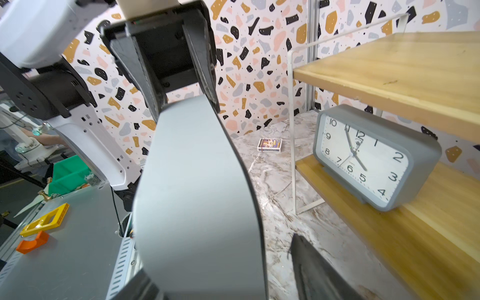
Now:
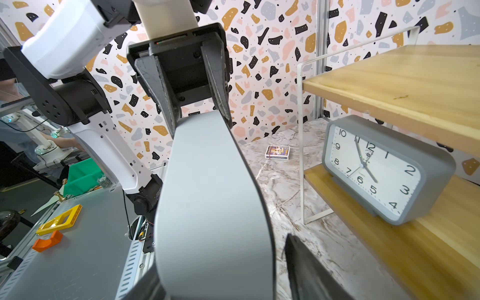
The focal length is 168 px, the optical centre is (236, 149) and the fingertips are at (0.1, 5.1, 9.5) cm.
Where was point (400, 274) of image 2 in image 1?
[388, 258]
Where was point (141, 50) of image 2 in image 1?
[118, 31]
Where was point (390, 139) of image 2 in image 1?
[380, 126]
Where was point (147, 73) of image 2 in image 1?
[125, 55]
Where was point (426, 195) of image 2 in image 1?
[413, 181]
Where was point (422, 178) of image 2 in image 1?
[409, 164]
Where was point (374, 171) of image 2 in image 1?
[364, 159]
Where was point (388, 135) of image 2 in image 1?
[377, 123]
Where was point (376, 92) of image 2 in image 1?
[366, 78]
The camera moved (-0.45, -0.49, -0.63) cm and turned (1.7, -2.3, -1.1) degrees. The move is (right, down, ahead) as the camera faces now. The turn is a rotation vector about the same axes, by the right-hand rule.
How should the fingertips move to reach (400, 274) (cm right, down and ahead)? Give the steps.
Same point in image 1: (388, 258)
Lens distortion: small
Corrected for the turn = (388, 258) rotated by (-1.7, 2.3, 1.1) degrees = (402, 273)
Shift in x = 402 − 400 = 2 px, too small to triangulate
Estimated depth ≈ 19.3 cm
Right of the camera ≈ 18.9 cm
Down from the camera ≈ 13.4 cm
From the fingertips = (right, down, depth) − fingertips = (18.9, 13.4, 19.3) − (0.1, 5.1, 9.5) = (18.8, 8.3, 9.8) cm
Would closing now pinch that exact spot? no
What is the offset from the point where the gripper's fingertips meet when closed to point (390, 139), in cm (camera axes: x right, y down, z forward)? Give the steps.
Same point in image 1: (380, 126)
Lens distortion: small
Corrected for the turn = (380, 126) rotated by (-1.7, 2.3, 1.1) degrees = (392, 133)
Shift in y = 133 − 139 = -6 px, too small to triangulate
Estimated depth ≈ 21.9 cm
Right of the camera ≈ 20.2 cm
Down from the camera ≈ -1.2 cm
From the fingertips = (right, down, depth) − fingertips = (20.2, -1.2, 21.9) − (0.1, 5.1, 9.5) = (20.1, -6.3, 12.4) cm
Would closing now pinch that exact spot? no
